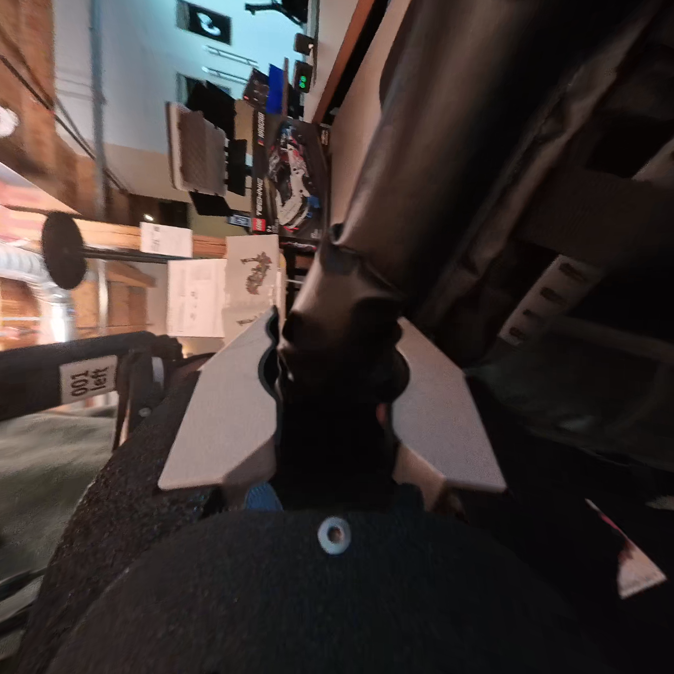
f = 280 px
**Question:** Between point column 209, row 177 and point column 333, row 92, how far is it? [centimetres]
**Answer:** 46.0 cm

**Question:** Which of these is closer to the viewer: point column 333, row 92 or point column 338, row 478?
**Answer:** point column 338, row 478

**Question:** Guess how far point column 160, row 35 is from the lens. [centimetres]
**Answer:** 432.9 cm

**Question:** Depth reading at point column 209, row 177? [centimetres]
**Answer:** 90.9 cm

